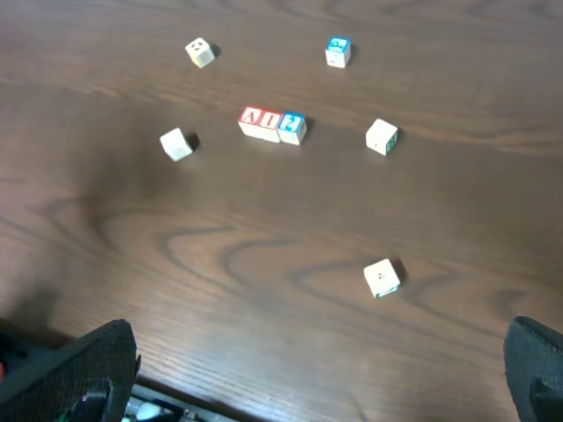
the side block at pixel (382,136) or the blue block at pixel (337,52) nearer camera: The side block.
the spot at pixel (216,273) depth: 19.4 inches.
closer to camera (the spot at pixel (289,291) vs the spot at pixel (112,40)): The spot at pixel (289,291).
